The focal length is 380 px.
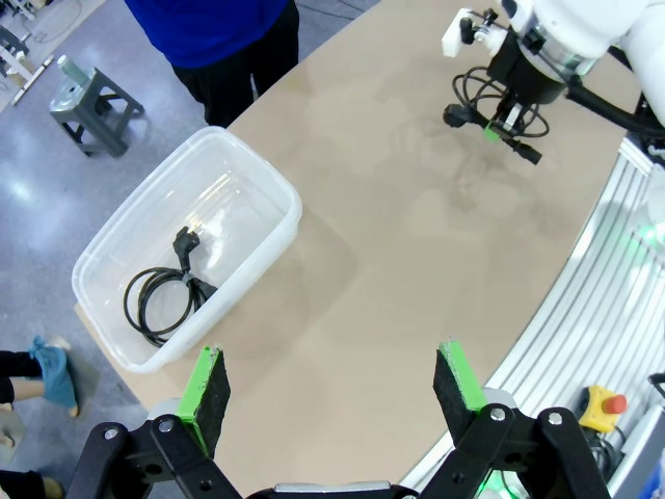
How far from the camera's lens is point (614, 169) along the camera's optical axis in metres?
0.72

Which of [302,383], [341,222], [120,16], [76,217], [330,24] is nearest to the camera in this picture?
[302,383]

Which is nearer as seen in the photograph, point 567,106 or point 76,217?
point 567,106

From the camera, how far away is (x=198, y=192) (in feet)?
1.89

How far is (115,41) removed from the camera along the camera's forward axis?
6.616 feet

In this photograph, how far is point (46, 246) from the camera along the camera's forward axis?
1.66 m

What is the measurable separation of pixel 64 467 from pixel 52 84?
251.8 cm

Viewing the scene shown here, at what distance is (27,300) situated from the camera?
159.3cm

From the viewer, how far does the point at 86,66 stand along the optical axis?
78.33 inches

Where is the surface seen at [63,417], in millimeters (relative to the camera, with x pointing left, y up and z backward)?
(1327, -796, -1408)

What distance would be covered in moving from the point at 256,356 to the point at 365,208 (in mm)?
279

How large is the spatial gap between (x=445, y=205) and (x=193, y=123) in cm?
158.9

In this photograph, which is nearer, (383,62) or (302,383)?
(302,383)

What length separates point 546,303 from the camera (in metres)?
0.66

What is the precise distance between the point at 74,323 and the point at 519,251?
188.5cm

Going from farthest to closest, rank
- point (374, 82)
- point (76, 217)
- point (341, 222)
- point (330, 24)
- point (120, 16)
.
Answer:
point (120, 16) → point (330, 24) → point (76, 217) → point (374, 82) → point (341, 222)

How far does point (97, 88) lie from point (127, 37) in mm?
1006

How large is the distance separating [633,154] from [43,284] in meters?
2.53

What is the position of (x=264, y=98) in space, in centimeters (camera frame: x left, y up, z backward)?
(12.5, 29.6, -65.4)

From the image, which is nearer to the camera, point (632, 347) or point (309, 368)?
point (309, 368)

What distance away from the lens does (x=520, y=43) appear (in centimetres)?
30.9

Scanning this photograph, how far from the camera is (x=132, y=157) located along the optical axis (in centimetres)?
173.9

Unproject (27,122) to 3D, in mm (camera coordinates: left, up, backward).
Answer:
(2182, 967, -1936)
